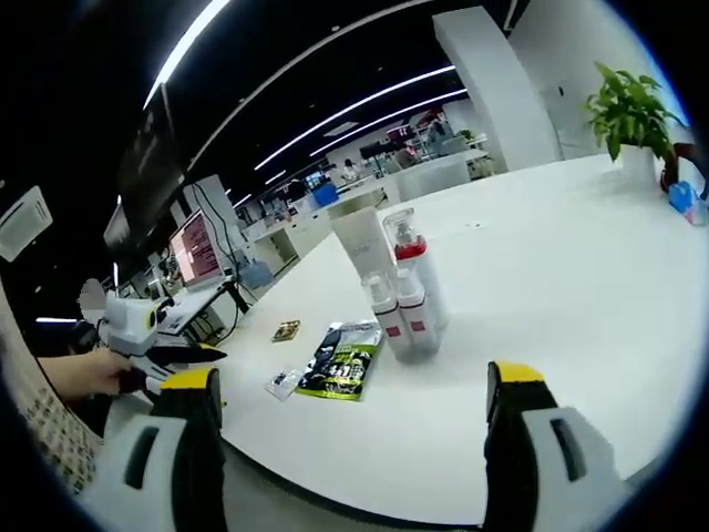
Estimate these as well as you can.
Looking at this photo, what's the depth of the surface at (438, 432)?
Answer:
Close to 17.0cm.
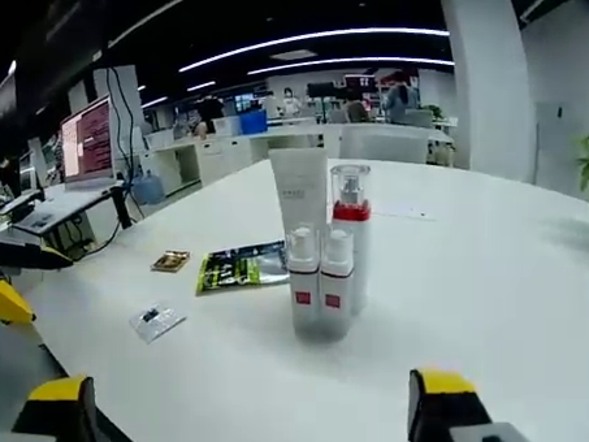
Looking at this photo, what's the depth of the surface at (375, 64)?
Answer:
Close to 493.2cm.
